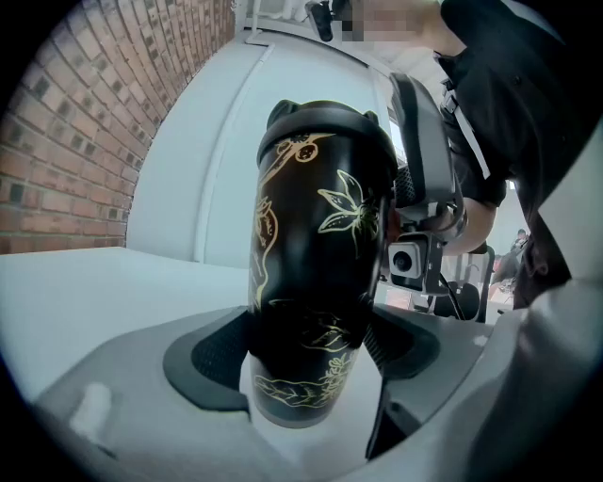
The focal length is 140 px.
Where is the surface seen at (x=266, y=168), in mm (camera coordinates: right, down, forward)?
(-25, -46, 87)

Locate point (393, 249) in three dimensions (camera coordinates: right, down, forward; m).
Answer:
(0.079, 0.010, 0.114)

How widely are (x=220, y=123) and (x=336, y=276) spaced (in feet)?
2.672

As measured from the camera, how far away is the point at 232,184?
534mm

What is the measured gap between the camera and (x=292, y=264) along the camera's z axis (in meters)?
0.075

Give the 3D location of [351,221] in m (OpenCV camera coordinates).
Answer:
(0.026, -0.009, 0.074)

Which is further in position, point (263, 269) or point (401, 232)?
point (401, 232)

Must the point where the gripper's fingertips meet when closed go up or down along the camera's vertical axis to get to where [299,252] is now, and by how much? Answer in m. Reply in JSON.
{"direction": "up", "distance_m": 0.046}

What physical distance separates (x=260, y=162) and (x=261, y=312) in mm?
105

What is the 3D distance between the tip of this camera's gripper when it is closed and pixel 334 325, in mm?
35

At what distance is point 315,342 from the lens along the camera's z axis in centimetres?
7.5

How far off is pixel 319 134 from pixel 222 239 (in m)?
0.569

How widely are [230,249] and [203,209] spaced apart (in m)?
0.199

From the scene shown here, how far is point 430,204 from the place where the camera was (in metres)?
0.089

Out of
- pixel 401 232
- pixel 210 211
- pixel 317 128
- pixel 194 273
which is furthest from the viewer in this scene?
pixel 210 211

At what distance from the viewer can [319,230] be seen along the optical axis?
2.86 inches

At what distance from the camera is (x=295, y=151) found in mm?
75

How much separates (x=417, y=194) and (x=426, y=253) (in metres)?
0.049

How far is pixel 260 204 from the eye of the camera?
0.088 m

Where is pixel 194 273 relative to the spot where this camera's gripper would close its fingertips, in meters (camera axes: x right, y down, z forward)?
(-0.399, 0.073, 0.318)

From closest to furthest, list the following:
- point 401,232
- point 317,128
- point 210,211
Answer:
point 317,128, point 401,232, point 210,211

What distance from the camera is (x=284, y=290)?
76 mm

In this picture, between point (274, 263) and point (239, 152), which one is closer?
point (274, 263)

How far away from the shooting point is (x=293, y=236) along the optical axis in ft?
0.245

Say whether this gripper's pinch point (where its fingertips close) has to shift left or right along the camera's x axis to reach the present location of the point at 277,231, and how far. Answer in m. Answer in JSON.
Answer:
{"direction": "left", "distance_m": 0.023}

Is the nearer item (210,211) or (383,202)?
(383,202)

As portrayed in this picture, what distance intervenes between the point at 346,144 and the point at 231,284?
0.538 metres
